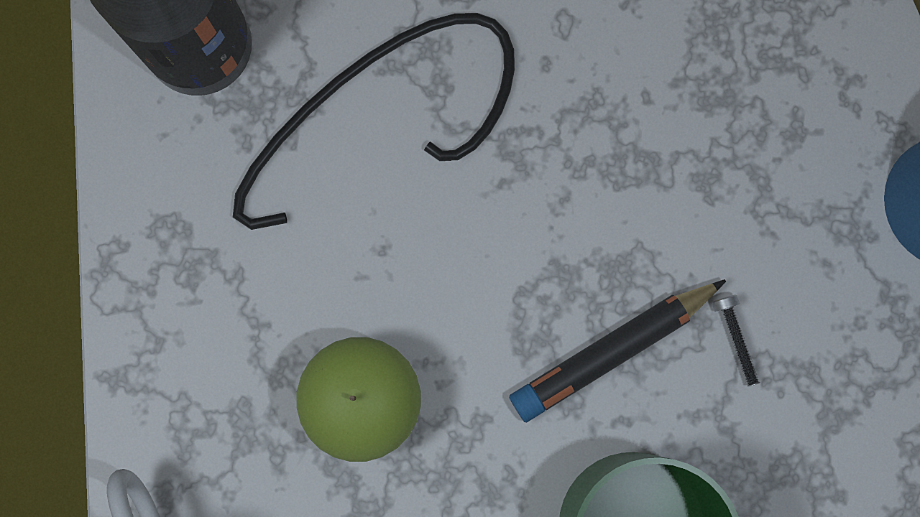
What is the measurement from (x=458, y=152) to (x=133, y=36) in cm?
19.6

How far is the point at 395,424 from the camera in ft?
1.943

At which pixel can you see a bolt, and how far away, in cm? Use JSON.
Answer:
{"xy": [737, 336], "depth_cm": 64.3}

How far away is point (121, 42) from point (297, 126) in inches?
4.76

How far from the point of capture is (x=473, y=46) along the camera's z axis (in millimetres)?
677

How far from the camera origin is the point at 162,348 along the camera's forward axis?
0.651 m

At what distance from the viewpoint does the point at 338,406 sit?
585 millimetres

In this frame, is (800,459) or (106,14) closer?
(106,14)

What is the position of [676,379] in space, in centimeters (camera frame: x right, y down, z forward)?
(12.6, 7.1, 64.9)

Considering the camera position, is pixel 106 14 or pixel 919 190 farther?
pixel 919 190

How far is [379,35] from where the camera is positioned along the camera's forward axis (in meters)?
0.678

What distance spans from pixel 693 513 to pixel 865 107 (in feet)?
0.866

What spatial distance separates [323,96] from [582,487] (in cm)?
27.4

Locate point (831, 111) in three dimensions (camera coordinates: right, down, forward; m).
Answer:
(0.224, -0.089, 0.671)

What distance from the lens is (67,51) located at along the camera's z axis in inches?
58.46

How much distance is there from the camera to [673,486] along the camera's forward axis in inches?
25.07

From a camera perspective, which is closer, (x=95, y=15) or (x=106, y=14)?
(x=106, y=14)

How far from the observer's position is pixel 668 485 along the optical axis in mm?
637
